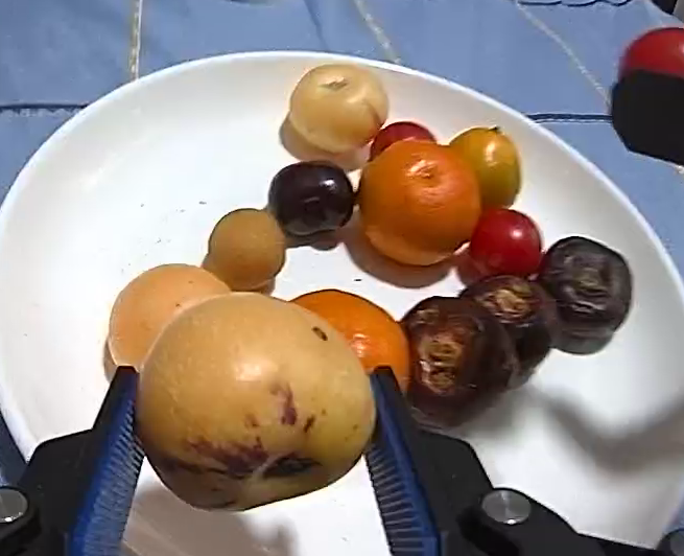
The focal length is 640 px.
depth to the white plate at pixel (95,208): 0.22m
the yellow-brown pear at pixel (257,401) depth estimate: 0.09m
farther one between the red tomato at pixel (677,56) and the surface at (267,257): The surface at (267,257)
